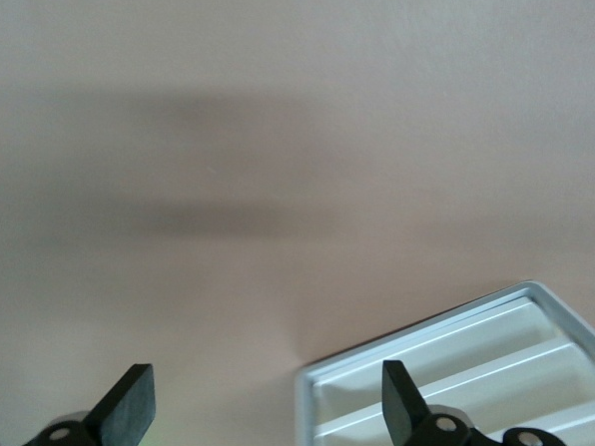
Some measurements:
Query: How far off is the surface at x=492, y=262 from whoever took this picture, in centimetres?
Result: 40.6
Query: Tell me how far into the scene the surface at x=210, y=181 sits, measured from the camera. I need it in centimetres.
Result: 36.8
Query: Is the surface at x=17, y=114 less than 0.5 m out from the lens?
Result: yes
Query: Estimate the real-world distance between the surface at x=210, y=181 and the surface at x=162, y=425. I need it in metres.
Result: 0.357
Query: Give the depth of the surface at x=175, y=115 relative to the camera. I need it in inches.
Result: 13.5
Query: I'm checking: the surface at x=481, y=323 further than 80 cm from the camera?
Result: no
